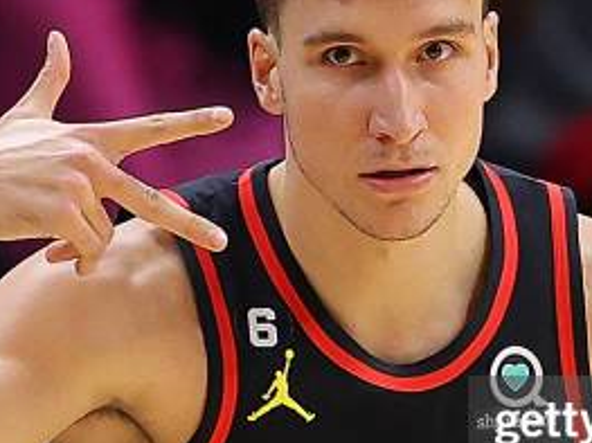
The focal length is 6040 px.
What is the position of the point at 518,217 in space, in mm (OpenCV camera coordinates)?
(307, -6, 8326)

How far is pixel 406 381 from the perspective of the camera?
7.93 meters

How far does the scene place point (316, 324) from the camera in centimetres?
794

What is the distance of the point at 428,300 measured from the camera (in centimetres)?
811

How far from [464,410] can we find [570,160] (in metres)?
6.12

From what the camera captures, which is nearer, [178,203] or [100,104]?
[178,203]

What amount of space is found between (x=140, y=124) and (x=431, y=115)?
60cm

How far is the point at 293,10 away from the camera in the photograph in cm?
771

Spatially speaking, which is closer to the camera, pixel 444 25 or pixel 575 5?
pixel 444 25

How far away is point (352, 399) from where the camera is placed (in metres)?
7.89

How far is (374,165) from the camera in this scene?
759cm

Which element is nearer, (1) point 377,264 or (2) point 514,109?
(1) point 377,264

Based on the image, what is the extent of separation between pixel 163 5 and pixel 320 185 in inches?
289

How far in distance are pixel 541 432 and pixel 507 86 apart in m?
7.53

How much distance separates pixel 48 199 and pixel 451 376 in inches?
47.0

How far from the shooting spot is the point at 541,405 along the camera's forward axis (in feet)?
26.5

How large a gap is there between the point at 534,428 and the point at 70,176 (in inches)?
50.9

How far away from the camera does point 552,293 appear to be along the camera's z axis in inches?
321

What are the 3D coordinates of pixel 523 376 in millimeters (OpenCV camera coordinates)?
(304, 207, 8067)

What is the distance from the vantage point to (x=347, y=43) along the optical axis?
24.9 ft

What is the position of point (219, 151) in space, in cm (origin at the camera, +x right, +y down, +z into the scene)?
(-18, -17, 1450)
